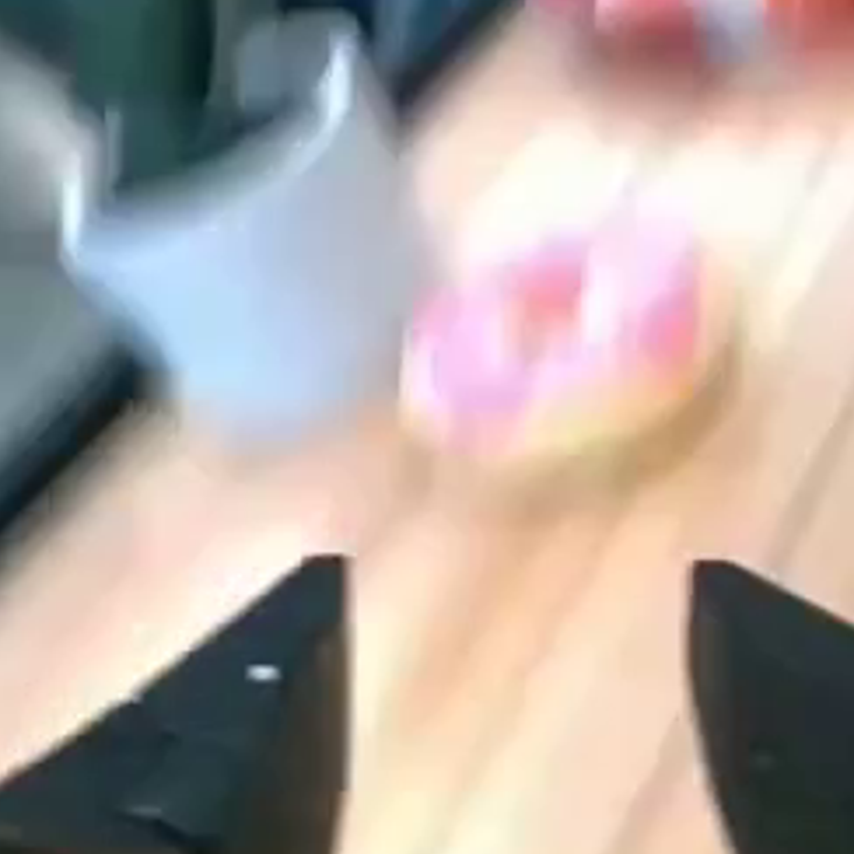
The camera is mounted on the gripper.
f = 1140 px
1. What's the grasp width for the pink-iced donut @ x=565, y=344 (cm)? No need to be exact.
8 cm
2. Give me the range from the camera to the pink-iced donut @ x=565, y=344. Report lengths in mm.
256 mm
